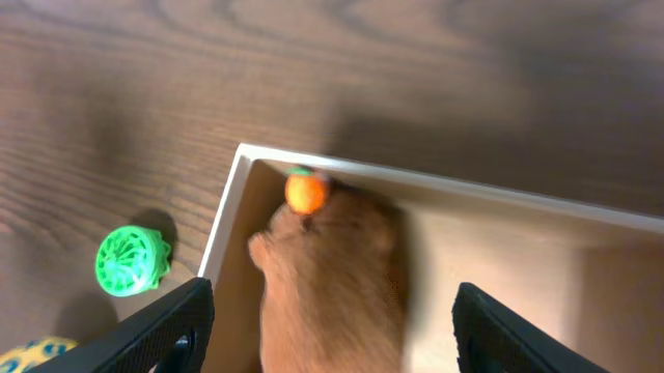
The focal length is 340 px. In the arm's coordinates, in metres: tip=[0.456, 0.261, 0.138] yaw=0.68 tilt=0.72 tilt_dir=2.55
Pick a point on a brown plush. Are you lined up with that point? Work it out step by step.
Brown plush: pixel (330, 312)
Where the gripper would land if lowered vertically: (360, 295)
Error right in the picture ≈ -0.013 m
Error up in the picture ≈ -0.006 m
Picture right, in the arm's axes = (cos(yaw), sin(yaw)) = (cos(0.68), sin(0.68)) = (0.778, 0.629)
Picture up, in the arm's axes = (-sin(yaw), cos(yaw)) = (-0.629, 0.778)
Move = error right * picture right + error up * picture up = -0.013 * (0.778, 0.629) + (-0.006) * (-0.629, 0.778) = (-0.006, -0.013) m
Goal = tip + move = (0.456, 0.261) + (-0.006, -0.013) = (0.450, 0.248) m
Length of the move = sqrt((-0.006)^2 + (-0.013)^2) = 0.014 m
Lined up (within 0.02 m)? 0.014 < 0.02, so yes
